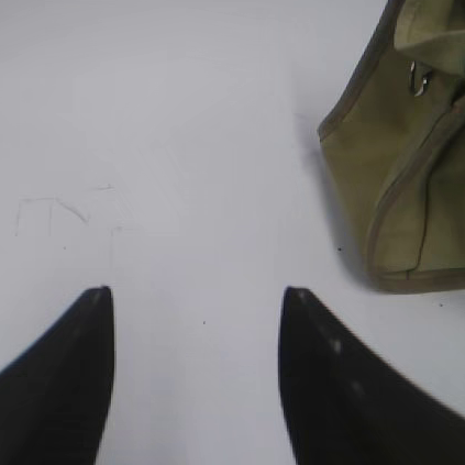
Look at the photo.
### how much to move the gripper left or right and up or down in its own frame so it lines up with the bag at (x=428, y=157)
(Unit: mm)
The gripper should go 137 millimetres to the right and 24 millimetres down.

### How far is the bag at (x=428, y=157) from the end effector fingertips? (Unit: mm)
247 millimetres from the fingertips.

